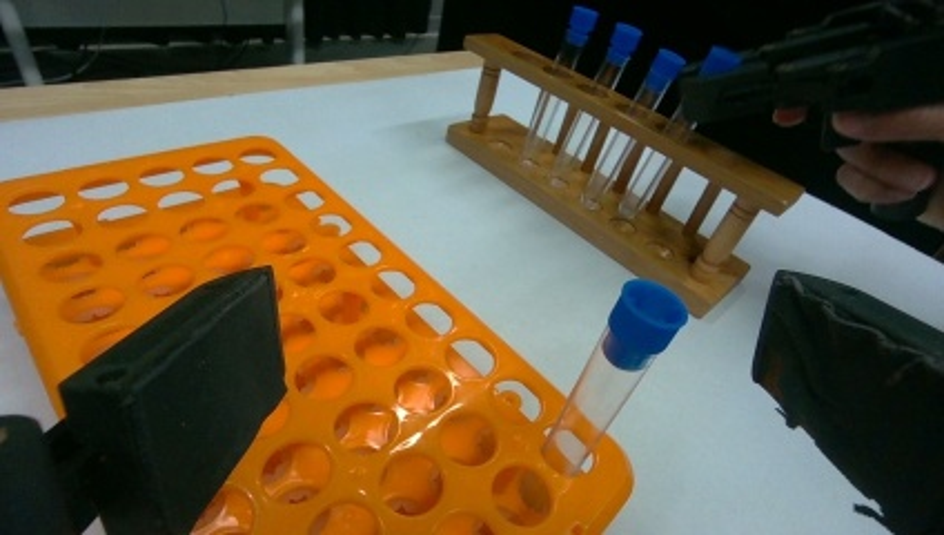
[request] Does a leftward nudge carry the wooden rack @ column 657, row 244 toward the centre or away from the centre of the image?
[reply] toward the centre
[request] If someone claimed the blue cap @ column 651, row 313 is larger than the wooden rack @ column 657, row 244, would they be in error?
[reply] yes
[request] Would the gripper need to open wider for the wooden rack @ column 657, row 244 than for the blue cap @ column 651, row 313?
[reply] yes
